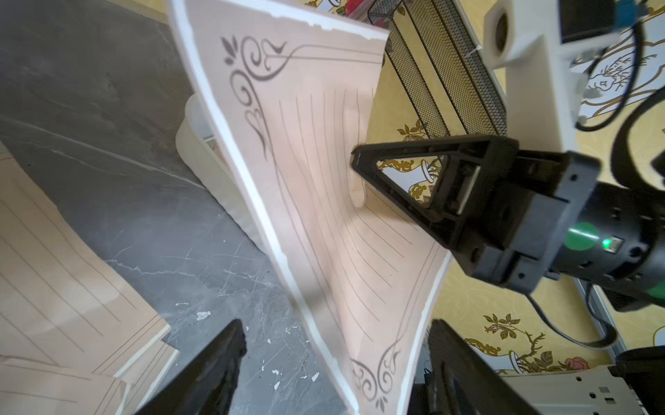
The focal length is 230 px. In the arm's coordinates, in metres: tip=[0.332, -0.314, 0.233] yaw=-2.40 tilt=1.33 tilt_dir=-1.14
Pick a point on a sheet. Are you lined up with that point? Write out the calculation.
Sheet: at (77, 320)
Spot straight below the gripper: (139, 375)
Error right in the picture ~ -0.059 m
Error up in the picture ~ 0.026 m
Picture right, in the arm's axes = (cos(yaw), sin(yaw)) = (cos(-2.40), sin(-2.40)) = (-0.737, -0.675)
Picture up, in the arm's axes = (-sin(yaw), cos(yaw)) = (0.675, -0.737)
Move = error right * picture right + error up * picture up = -0.059 * (-0.737, -0.675) + 0.026 * (0.675, -0.737) = (0.061, 0.021) m
Goal = tip + move = (0.332, -0.314) + (0.061, 0.021) = (0.393, -0.293) m
Length of the move = sqrt(0.061**2 + 0.021**2) = 0.065 m
Lined up (within 0.02 m)? 0.065 >= 0.02, so no
